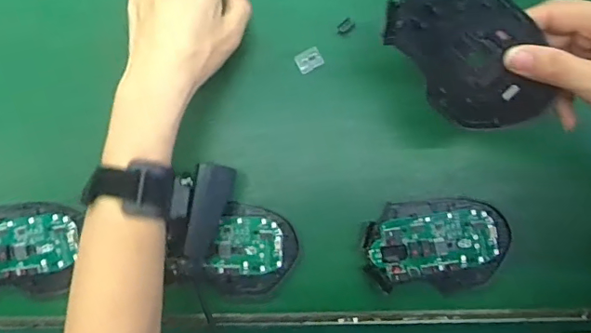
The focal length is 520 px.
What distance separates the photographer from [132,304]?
33.2 centimetres

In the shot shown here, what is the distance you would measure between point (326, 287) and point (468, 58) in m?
0.22

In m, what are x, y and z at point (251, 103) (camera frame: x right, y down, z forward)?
(-0.037, -0.052, 0.438)

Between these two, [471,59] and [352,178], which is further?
[352,178]

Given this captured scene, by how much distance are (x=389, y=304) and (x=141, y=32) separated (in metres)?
0.29

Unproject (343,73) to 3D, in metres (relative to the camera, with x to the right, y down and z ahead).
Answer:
(0.039, -0.077, 0.430)

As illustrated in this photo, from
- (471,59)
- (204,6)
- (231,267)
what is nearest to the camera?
(471,59)

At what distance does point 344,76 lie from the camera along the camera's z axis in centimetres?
42.9

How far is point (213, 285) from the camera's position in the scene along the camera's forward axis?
1.395 ft

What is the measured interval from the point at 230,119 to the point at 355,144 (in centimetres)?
10.6

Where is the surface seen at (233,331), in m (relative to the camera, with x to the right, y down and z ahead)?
(-0.051, 0.135, 0.427)

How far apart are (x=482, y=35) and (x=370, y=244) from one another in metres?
0.18

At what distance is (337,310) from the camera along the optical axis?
438 millimetres

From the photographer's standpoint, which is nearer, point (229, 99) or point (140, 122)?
point (140, 122)

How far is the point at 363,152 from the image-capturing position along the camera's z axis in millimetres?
430

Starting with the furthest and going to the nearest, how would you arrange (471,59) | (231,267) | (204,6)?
(231,267)
(204,6)
(471,59)

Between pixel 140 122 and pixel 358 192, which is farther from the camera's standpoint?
pixel 358 192

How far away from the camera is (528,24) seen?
0.32 m

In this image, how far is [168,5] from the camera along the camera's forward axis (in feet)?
1.20

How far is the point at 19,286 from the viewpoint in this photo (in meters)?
0.42

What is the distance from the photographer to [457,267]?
0.43 m

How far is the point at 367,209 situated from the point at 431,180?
58 mm

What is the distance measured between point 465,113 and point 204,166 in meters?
0.18
